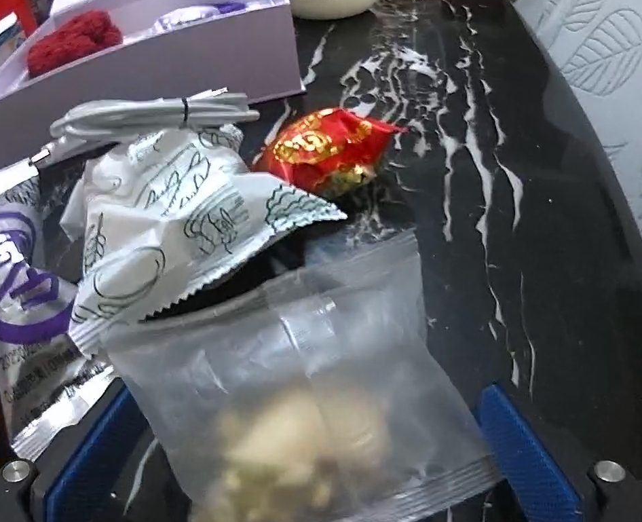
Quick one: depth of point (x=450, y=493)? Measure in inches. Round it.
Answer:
4 in
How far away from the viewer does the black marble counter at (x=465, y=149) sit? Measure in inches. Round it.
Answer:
8 in
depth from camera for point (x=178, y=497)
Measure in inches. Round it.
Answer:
4 in
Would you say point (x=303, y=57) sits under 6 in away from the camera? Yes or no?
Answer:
no
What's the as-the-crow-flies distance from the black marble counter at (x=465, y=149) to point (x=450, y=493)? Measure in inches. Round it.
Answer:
6 in
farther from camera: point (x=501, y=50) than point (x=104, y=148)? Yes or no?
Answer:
yes
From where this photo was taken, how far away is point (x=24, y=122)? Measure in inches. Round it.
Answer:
8 in
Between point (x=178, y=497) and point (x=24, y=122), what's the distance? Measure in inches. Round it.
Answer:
9 in
